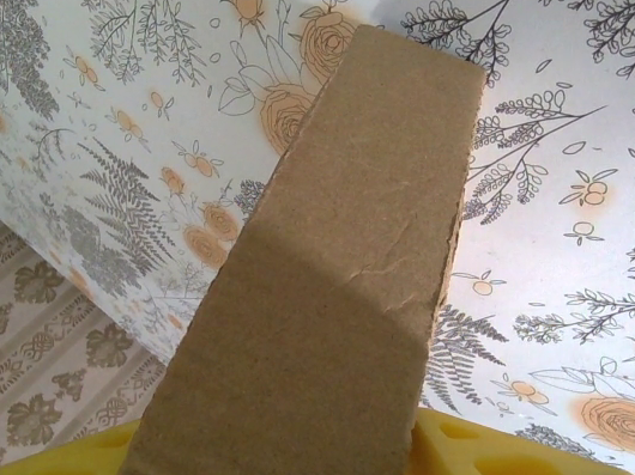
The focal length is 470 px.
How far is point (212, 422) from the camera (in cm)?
7.1
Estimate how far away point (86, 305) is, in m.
0.70
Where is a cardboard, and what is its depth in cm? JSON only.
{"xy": [273, 433], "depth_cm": 7.2}
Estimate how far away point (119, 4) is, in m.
0.21
